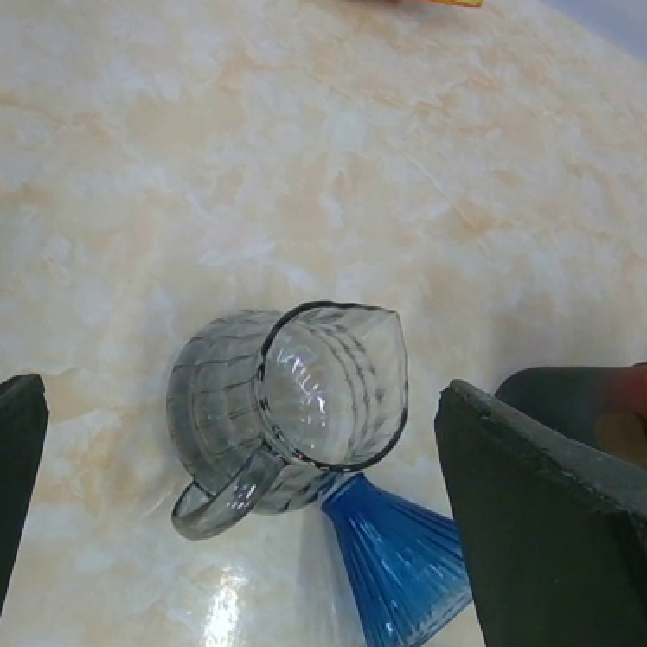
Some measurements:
I need the width of the pitcher.
[A] 18.5 cm [B] 11.7 cm [C] 46.0 cm [D] 29.2 cm
B
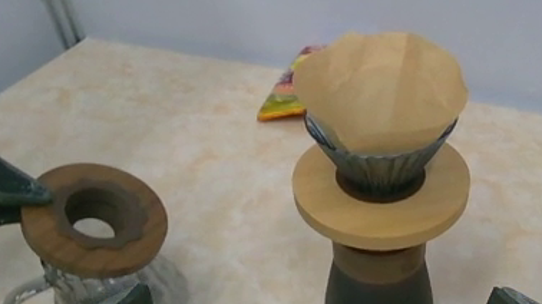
I need the width of the round wooden collar near column 91, row 190.
[A] 3.0 cm [B] 1.9 cm [C] 4.9 cm [D] 8.0 cm
D
